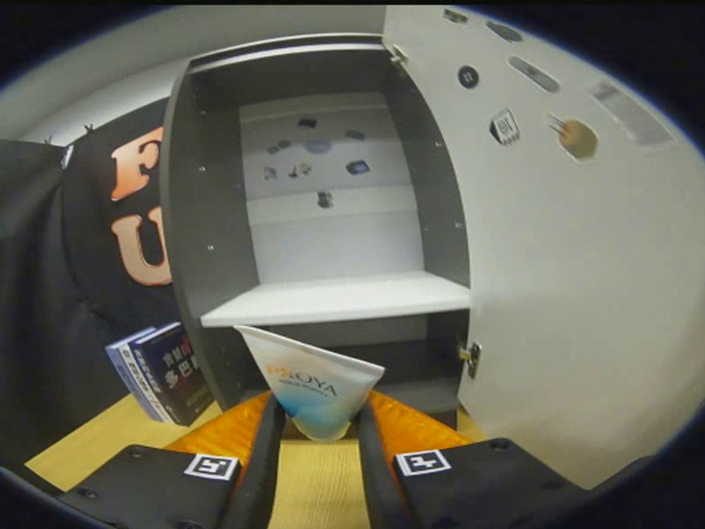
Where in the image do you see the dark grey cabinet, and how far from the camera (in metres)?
[201, 228], 0.403 metres

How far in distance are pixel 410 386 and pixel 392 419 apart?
1.446 feet

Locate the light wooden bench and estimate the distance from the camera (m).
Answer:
[319,498], 0.298 m

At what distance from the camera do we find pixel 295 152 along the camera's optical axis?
2.043 ft

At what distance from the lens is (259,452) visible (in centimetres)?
7.7

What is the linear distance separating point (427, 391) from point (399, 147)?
584mm

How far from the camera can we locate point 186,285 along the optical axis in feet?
1.13

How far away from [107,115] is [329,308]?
1.75 m

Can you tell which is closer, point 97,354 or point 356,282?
point 356,282

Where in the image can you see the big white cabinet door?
(589, 300)

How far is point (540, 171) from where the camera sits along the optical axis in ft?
0.70

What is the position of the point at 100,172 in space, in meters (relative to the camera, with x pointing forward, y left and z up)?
(0.766, 0.929, 0.445)

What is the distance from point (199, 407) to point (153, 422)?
0.467 feet

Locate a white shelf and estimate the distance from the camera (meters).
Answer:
(337, 300), 0.430 meters

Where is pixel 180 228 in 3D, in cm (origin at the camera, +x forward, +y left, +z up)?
(34.3, 22.6, 6.0)

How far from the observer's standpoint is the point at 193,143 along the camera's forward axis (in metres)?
0.39

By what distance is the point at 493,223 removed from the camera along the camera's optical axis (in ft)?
1.03

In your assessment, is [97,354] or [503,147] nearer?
[503,147]

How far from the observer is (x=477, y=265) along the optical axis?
367 mm

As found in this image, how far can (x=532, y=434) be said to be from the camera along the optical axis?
0.758 feet

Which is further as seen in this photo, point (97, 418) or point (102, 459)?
point (97, 418)
